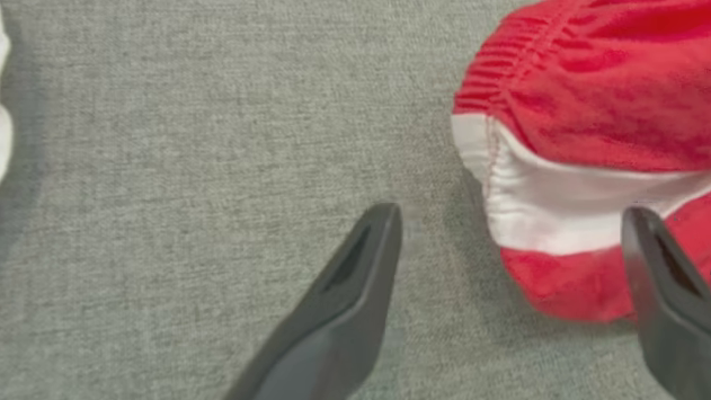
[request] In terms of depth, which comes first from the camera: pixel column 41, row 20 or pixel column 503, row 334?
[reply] Pixel column 503, row 334 sits closer.
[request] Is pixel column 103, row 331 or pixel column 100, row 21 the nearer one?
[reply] pixel column 103, row 331
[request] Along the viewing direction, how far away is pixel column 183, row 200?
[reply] Somewhere near 155 mm.
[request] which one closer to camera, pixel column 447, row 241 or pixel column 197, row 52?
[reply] Pixel column 447, row 241 is nearer the lens.
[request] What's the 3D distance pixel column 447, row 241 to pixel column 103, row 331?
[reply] Just about 84 mm.
